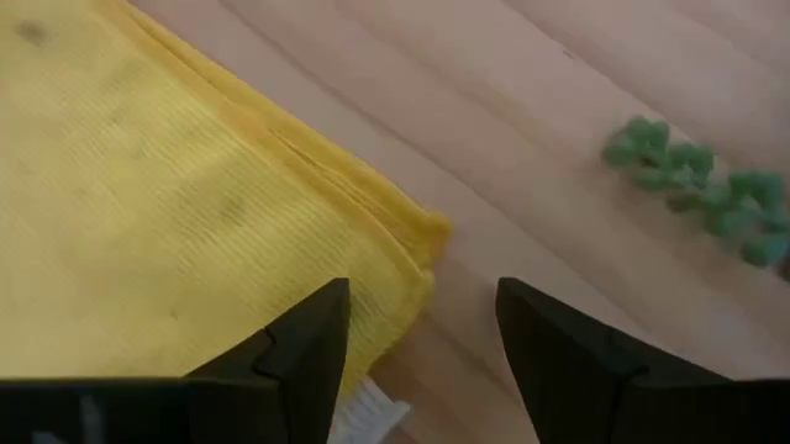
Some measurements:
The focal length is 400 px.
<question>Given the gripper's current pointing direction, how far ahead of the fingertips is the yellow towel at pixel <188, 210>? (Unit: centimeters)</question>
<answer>2.2 centimeters</answer>
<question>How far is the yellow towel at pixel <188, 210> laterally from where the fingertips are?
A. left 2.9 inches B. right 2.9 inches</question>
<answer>A. left 2.9 inches</answer>
